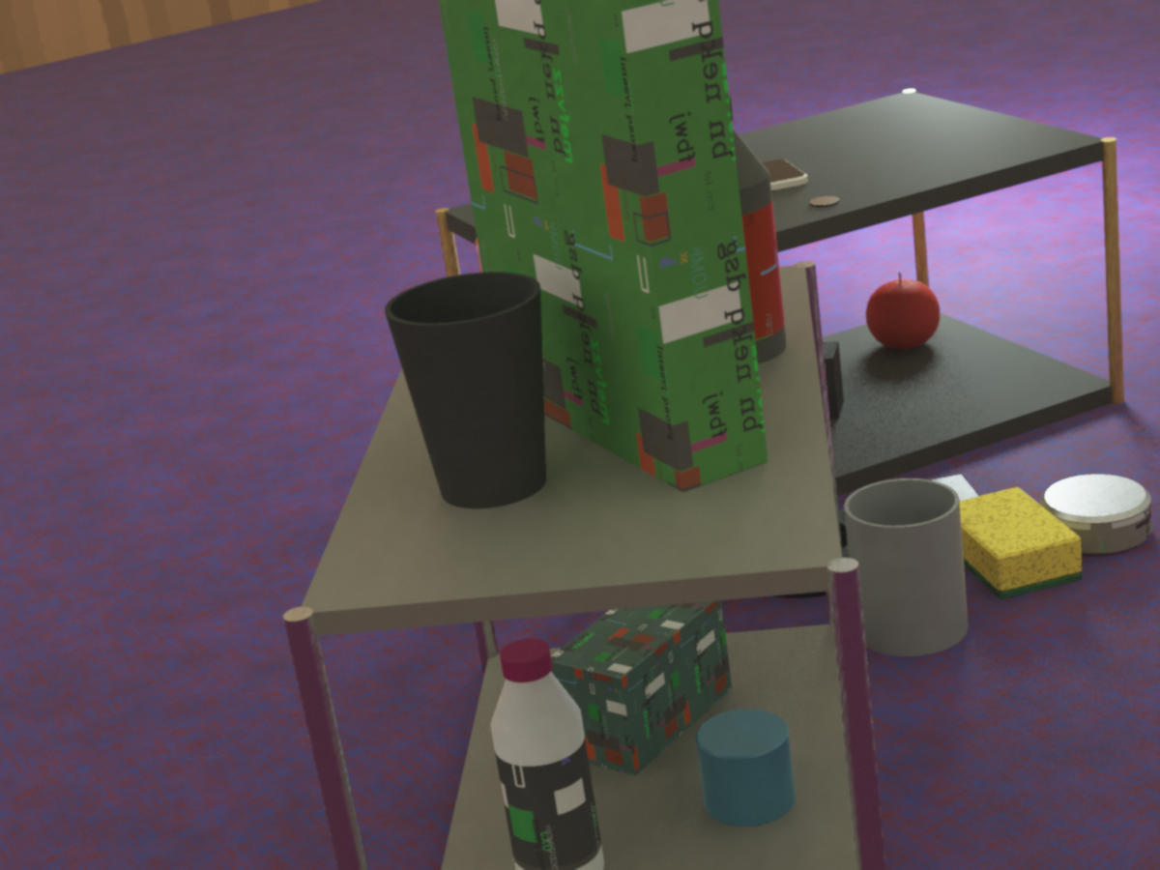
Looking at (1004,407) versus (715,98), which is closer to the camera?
(715,98)

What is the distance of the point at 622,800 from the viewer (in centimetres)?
127.3

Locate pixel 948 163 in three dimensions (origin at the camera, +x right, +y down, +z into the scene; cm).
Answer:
(32.2, -23.6, 170.1)

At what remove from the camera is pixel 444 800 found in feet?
4.350

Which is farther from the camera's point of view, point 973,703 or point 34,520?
point 34,520

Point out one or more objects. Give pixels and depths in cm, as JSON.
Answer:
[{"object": "bottle", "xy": [543, 766], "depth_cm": 115.3}, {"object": "mug", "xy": [909, 565], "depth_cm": 139.2}]

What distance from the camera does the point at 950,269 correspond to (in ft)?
7.230

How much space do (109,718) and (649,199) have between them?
2.440 ft

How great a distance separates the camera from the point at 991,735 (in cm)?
131.0

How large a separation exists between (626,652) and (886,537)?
219 millimetres

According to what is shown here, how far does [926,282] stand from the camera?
2.036m

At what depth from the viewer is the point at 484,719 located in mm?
1393

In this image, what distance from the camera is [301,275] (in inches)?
99.46

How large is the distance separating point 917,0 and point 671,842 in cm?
271.2

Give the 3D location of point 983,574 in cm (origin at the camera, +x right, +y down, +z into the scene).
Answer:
(31.1, 10.7, 150.0)

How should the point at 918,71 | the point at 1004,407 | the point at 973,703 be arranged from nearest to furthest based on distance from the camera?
the point at 973,703 → the point at 1004,407 → the point at 918,71

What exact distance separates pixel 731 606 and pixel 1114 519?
30.3 centimetres

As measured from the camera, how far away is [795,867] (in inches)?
46.47
